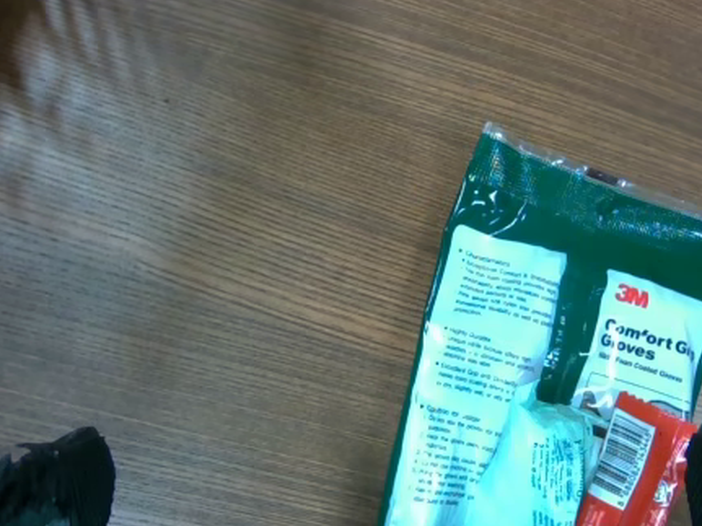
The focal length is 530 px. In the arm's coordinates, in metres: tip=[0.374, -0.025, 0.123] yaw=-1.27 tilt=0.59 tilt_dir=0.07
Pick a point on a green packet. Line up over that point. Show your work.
Green packet: at (579, 295)
Going straight down, the gripper lands at: (363, 384)
Gap right in the image ≈ 0.091 m
Gap up in the image ≈ 0.040 m
Image right, in the arm's axes = (cos(yaw), sin(yaw)) = (cos(-1.27), sin(-1.27)) = (0.296, -0.955)
Image up, in the arm's axes = (-sin(yaw), cos(yaw)) = (0.955, 0.296)
Move = gap right × image right + gap up × image up = 0.091 × (0.296, -0.955) + 0.040 × (0.955, 0.296) = (0.065, -0.075) m
Target = tip + move = (0.374, -0.025) + (0.065, -0.075) = (0.439, -0.100) m
Length of the move = √(0.065² + (-0.075)²) = 0.099 m
Lined up already (within 0.02 m)? 0.099 ≥ 0.02, so no
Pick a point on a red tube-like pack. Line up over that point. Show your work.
Red tube-like pack: at (640, 474)
Going straight down, the gripper lands at: (363, 384)
Gap right in the image ≈ 0.095 m
Gap up in the image ≈ -0.026 m
Image right, in the arm's axes = (cos(yaw), sin(yaw)) = (cos(-1.27), sin(-1.27)) = (0.296, -0.955)
Image up, in the arm's axes = (-sin(yaw), cos(yaw)) = (0.955, 0.296)
Move = gap right × image right + gap up × image up = 0.095 × (0.296, -0.955) + (-0.026) × (0.955, 0.296) = (0.003, -0.098) m
Target = tip + move = (0.374, -0.025) + (0.003, -0.098) = (0.377, -0.123) m
Length of the move = √(0.003² + (-0.098)²) = 0.098 m
Lined up already (within 0.02 m)? 0.098 ≥ 0.02, so no
